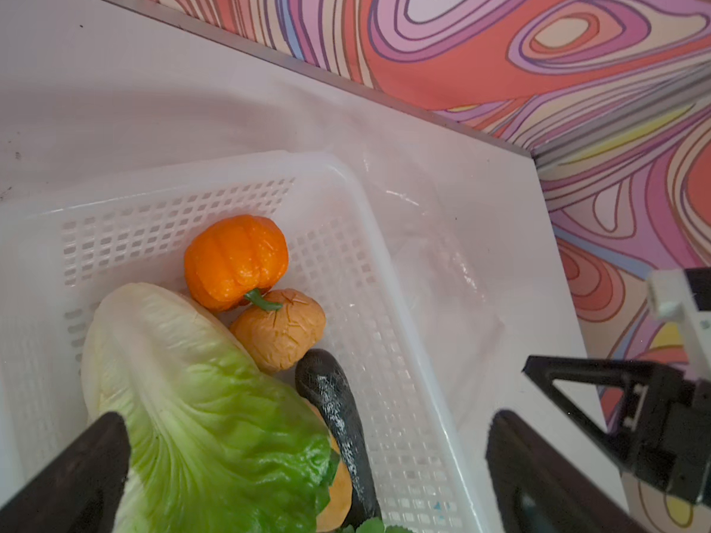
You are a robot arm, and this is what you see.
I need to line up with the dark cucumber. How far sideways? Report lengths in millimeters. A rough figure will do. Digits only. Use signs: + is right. 15
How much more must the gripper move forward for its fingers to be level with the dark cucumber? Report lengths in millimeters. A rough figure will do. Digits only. 170
